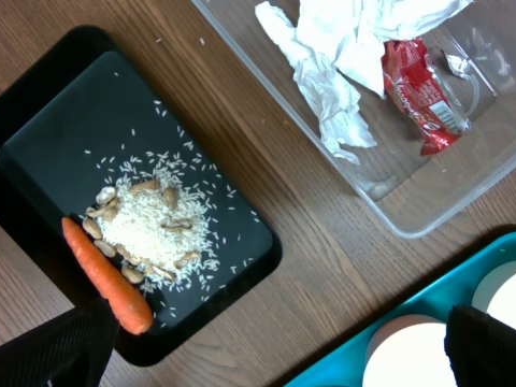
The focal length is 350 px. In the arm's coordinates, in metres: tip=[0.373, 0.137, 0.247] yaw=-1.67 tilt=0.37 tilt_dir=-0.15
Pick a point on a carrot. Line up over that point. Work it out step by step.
Carrot: at (131, 310)
Going straight down, the gripper lands at: (276, 205)
Error right in the image ≈ -0.135 m
Error up in the image ≈ -0.098 m
Image right, in the arm's axes = (cos(yaw), sin(yaw)) = (cos(-1.67), sin(-1.67)) = (-0.099, -0.995)
Image up, in the arm's axes = (-sin(yaw), cos(yaw)) = (0.995, -0.099)
Move = error right * image right + error up * image up = -0.135 * (-0.099, -0.995) + (-0.098) * (0.995, -0.099) = (-0.084, 0.144) m
Target = tip + move = (0.373, 0.137) + (-0.084, 0.144) = (0.289, 0.281) m
Length of the move = sqrt((-0.084)^2 + 0.144^2) = 0.167 m
Lined up before moving (within 0.02 m)? 0.167 >= 0.02, so no
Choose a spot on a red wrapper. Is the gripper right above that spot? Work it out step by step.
Red wrapper: at (413, 87)
Going straight down, the gripper lands at: (276, 205)
Error right in the image ≈ 0.121 m
Error up in the image ≈ 0.110 m
Image right, in the arm's axes = (cos(yaw), sin(yaw)) = (cos(-1.67), sin(-1.67)) = (-0.099, -0.995)
Image up, in the arm's axes = (-sin(yaw), cos(yaw)) = (0.995, -0.099)
Move = error right * image right + error up * image up = 0.121 * (-0.099, -0.995) + 0.110 * (0.995, -0.099) = (0.097, -0.131) m
Target = tip + move = (0.373, 0.137) + (0.097, -0.131) = (0.470, 0.006) m
Length of the move = sqrt(0.097^2 + (-0.131)^2) = 0.163 m
Lined up (within 0.02 m)? 0.163 >= 0.02, so no
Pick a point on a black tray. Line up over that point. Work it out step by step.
Black tray: at (69, 111)
Going straight down, the gripper lands at: (276, 205)
Error right in the image ≈ -0.199 m
Error up in the image ≈ 0.089 m
Image right, in the arm's axes = (cos(yaw), sin(yaw)) = (cos(-1.67), sin(-1.67)) = (-0.099, -0.995)
Image up, in the arm's axes = (-sin(yaw), cos(yaw)) = (0.995, -0.099)
Move = error right * image right + error up * image up = -0.199 * (-0.099, -0.995) + 0.089 * (0.995, -0.099) = (0.108, 0.189) m
Target = tip + move = (0.373, 0.137) + (0.108, 0.189) = (0.481, 0.326) m
Length of the move = sqrt(0.108^2 + 0.189^2) = 0.218 m
Lined up before moving (within 0.02 m)? 0.218 >= 0.02, so no
